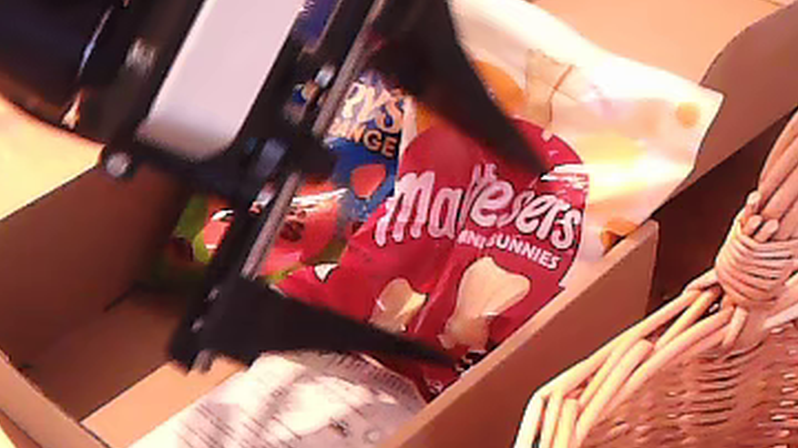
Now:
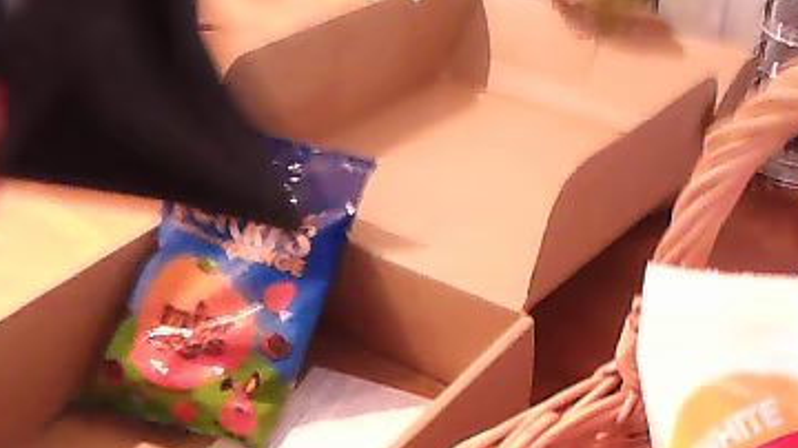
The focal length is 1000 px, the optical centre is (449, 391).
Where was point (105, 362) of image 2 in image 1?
[172, 241]
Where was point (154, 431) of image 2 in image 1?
hidden
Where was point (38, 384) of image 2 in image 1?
[95, 261]
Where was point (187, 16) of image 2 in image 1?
out of view
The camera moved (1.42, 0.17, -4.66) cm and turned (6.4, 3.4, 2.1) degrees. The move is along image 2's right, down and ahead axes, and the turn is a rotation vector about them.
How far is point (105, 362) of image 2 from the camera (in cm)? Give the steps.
Same point in image 1: (172, 241)
Lens distortion: small
Without the rotation = (172, 241) rotated by (-6.4, -3.4, -2.1) degrees = (107, 363)
Disparity in x = 107 - 105 = 2 px, too small to triangulate
Depth ≈ 47.9 cm
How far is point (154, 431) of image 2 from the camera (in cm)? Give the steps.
Same point in image 1: hidden, so can't triangulate
Depth ≈ 48.5 cm
